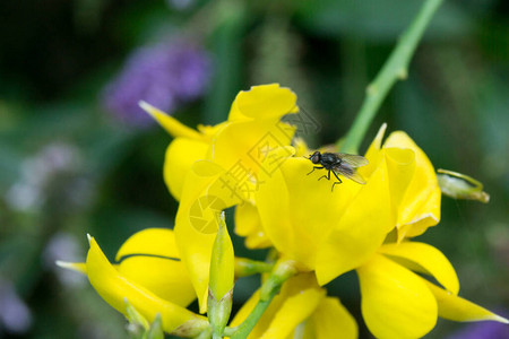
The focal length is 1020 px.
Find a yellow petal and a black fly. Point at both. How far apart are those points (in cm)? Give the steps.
Yellow petal: at (201, 222), depth ≈ 12.3 cm
Black fly: at (339, 165), depth ≈ 12.3 cm
Difference in the image plane ≈ 1.8 cm
Depth difference = 12.3 - 12.3 = 0.0 cm
Total distance = sqrt(difference in the image plane^2 + depth difference^2) = sqrt(1.8^2 + 0.0^2) = 1.8 cm
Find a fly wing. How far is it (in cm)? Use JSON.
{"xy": [353, 159], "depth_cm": 12.4}
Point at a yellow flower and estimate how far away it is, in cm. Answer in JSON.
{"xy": [222, 167], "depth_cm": 12.6}
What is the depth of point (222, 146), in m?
0.128
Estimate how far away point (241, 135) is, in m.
0.130
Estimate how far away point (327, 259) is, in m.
0.121
